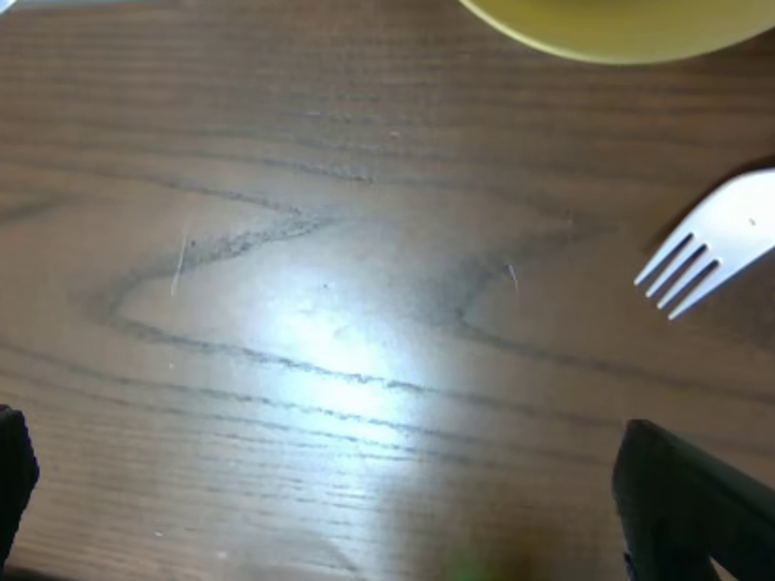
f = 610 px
<question>If the fork near x=753, y=213 swapped spots with whatever lies at the centre of the frame, would the centre item head right or left?</question>
<answer>Right</answer>
<question>If the image centre were the origin and the x-axis pointed left, would the fork near x=753, y=213's x value be positive or negative?</question>
<answer>Negative</answer>
